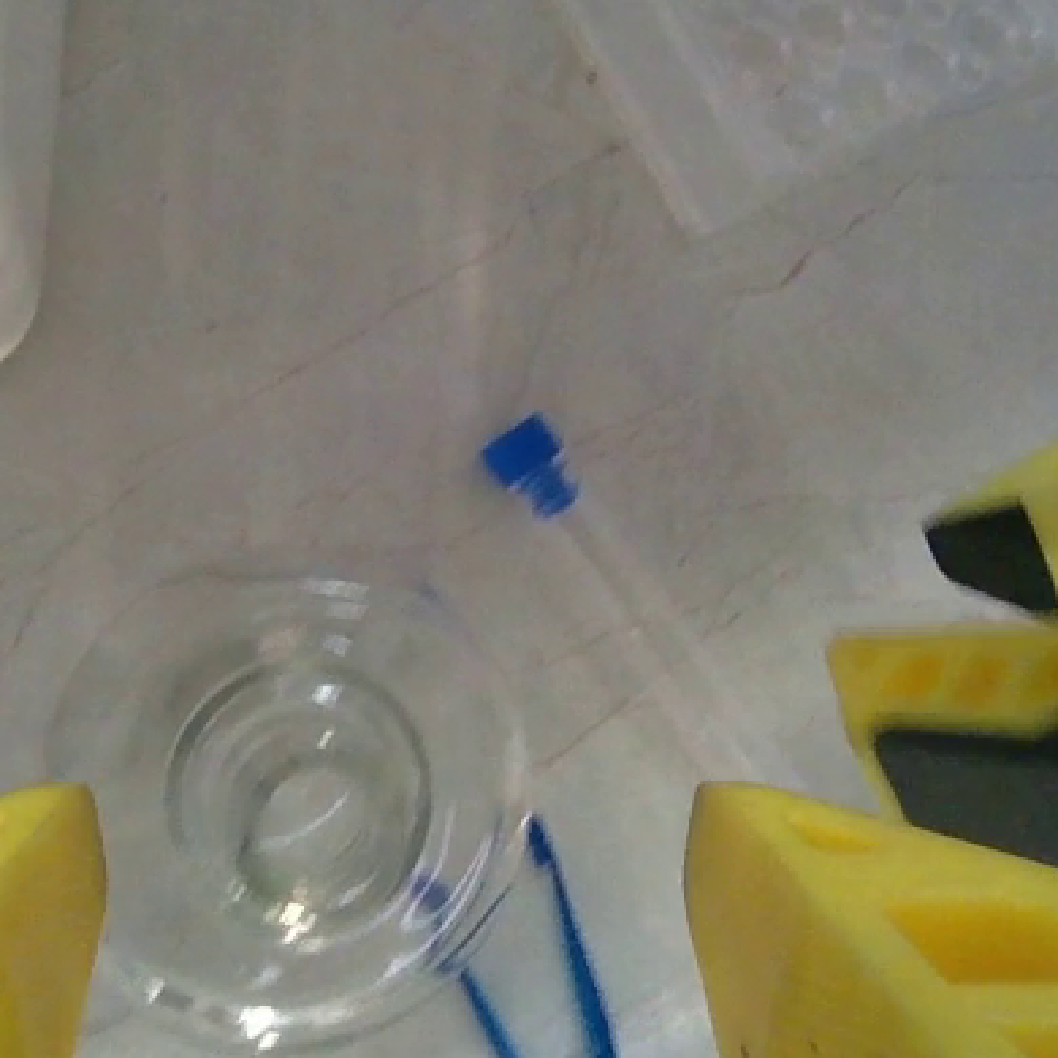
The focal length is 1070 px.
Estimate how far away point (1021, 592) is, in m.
0.179
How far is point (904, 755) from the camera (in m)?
0.136
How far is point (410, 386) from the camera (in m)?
0.236
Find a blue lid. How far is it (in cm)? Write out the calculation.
Position in the image: (524, 459)
Endpoints: (507, 430), (561, 511)
Span in the image = √((561 − 507)² + (511 − 430)²) = 97 px
Real span ≈ 2.1 cm
Depth = focal length × real span / span in the image = 1070 × 2.1 / 97 = 23.2 cm
